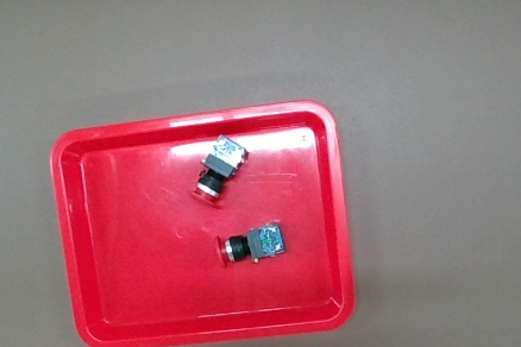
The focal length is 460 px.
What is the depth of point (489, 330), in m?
0.552
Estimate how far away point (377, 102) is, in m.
0.532
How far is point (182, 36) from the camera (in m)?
0.533
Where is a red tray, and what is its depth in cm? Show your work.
Pixel: (150, 282)
Endpoints: (64, 246), (345, 211)
Apparent size = sqrt((345 - 64)^2 + (246 - 211)^2) = 283 px
True size ≈ 32.6 cm
Distance = focal length * true size / apparent size = 460 * 32.6 / 283 = 53.0 cm
